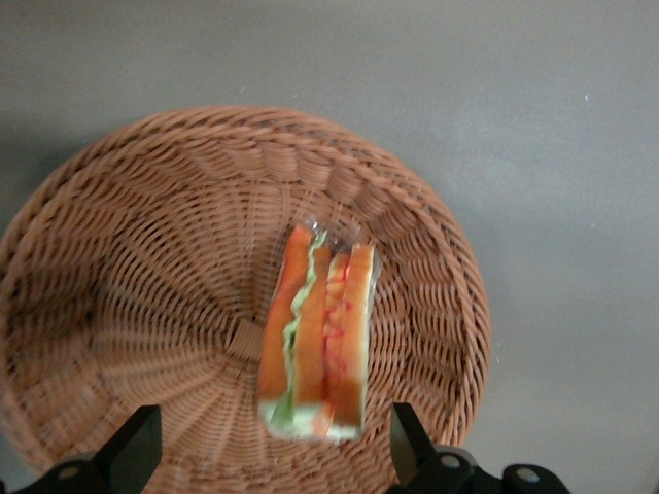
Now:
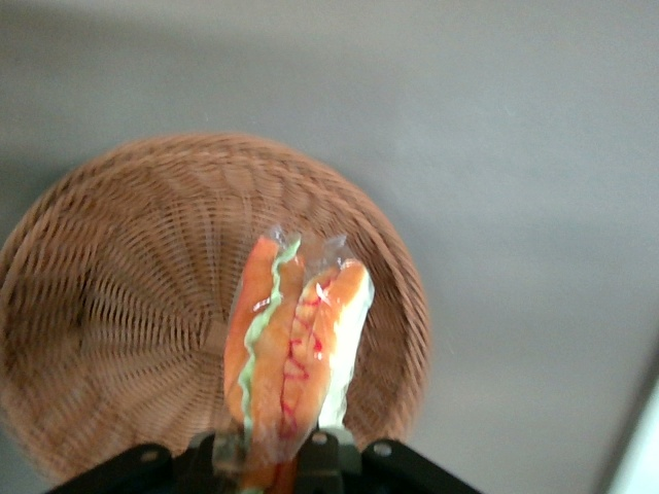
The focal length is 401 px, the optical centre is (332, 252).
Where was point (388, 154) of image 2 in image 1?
[445, 139]
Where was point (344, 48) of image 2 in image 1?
[403, 13]
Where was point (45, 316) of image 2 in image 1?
[54, 308]
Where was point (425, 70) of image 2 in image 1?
[494, 43]
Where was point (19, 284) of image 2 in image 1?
[24, 273]
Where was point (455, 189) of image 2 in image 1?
[517, 182]
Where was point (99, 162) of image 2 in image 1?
[122, 133]
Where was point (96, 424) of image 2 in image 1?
[107, 427]
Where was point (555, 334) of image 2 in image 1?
[612, 347]
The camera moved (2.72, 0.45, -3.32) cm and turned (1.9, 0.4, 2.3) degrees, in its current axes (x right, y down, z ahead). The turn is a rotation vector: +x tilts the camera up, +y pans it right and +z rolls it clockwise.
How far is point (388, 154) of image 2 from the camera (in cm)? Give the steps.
In image 1: (445, 139)
Lens distortion: small
With the camera's turn undone = (445, 139) rotated by (-1.9, -0.4, -2.3) degrees = (437, 149)
Shift in x = 437 - 388 = 49 px
Pixels from centre = 437 - 332 = 105 px
Depth = (focal length * move right - pixels from centre * move ahead) / shift = (401 * 2.72 - 105 * (-3.32)) / 49 = (1090.72 - (-348.6)) / 49 = 1439.32 / 49 = 29.4 cm
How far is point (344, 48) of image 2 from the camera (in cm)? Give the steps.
In image 1: (403, 13)
Lens distortion: small
With the camera's turn undone = (403, 13) rotated by (-1.9, -0.4, -2.3) degrees = (390, 28)
Shift in x = 390 - 344 = 46 px
Pixels from centre = 390 - 332 = 58 px
Depth = (focal length * move right - pixels from centre * move ahead) / shift = (401 * 2.72 - 58 * (-3.32)) / 46 = (1090.72 - (-192.56)) / 46 = 1283.28 / 46 = 27.9 cm
